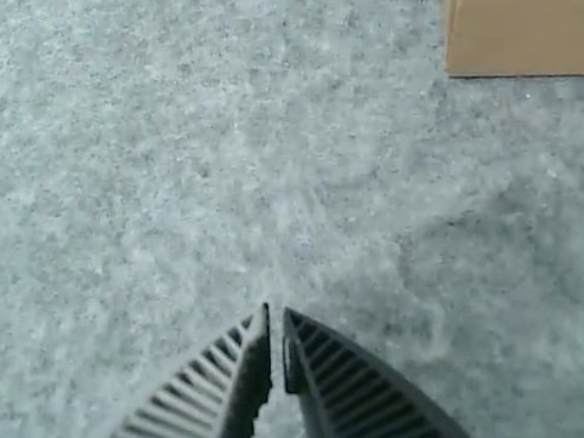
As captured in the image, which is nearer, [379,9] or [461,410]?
[461,410]

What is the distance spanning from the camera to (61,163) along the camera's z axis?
224 millimetres

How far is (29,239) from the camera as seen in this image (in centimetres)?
21.1

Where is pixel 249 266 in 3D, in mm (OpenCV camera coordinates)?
(-14, 16, 187)

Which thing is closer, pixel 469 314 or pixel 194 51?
pixel 469 314

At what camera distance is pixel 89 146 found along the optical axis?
0.738ft

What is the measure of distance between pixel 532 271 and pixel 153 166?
141 millimetres

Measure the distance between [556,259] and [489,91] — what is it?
0.224 ft

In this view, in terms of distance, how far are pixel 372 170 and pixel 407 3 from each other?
0.082m

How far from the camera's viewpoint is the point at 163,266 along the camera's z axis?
7.65 inches

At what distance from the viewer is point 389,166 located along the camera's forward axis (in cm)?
19.4

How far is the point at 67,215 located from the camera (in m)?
0.212

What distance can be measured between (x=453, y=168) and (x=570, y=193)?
39mm

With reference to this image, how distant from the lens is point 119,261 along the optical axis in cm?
19.9

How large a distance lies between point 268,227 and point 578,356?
105mm

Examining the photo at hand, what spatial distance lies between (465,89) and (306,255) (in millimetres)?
87

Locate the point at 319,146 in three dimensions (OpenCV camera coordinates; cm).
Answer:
(1.0, -2.7, 20.3)

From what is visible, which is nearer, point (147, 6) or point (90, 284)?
point (90, 284)

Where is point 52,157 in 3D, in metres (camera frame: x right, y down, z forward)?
(-0.095, -0.025, 0.226)

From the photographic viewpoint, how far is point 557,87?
0.635 ft

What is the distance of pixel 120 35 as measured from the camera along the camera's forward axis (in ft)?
0.823
